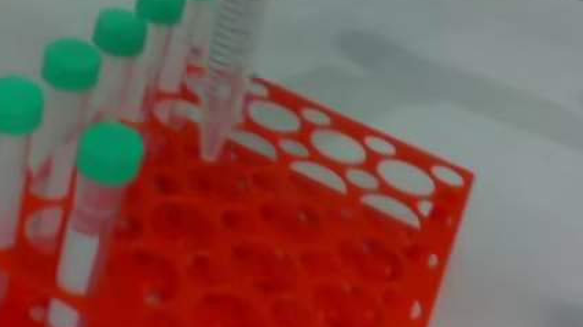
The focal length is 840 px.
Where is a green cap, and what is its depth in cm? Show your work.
Pixel: (11, 102)
Endpoints: (11, 77), (11, 133)
Apparent size = 133 - 77 = 56 px
True size ~ 1.9 cm
Depth = focal length * true size / apparent size = 840 * 1.9 / 56 = 28.5 cm
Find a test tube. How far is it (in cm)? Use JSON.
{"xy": [112, 150], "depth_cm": 25.9}
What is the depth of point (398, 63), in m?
0.627
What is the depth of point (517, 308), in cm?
43.2
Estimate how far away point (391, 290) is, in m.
0.344
